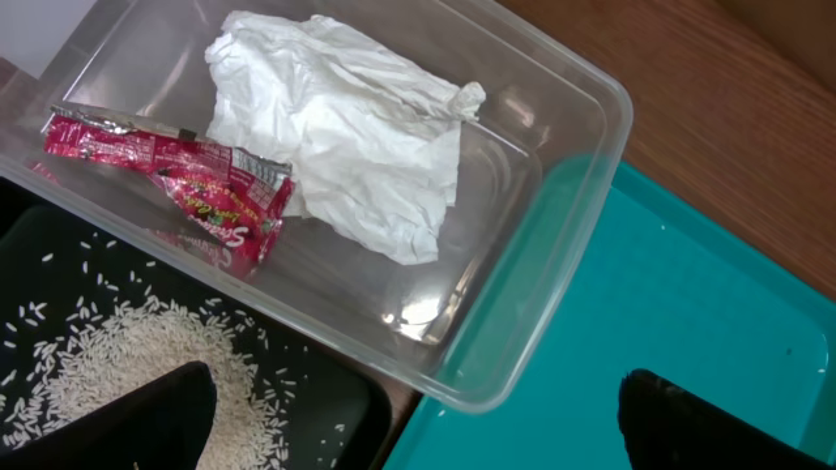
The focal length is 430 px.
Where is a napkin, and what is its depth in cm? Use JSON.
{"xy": [353, 131], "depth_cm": 27.4}
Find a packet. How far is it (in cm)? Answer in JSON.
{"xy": [196, 183], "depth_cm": 26.0}
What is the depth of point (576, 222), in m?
0.212
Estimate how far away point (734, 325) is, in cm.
33.4
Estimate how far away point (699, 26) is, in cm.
36.4
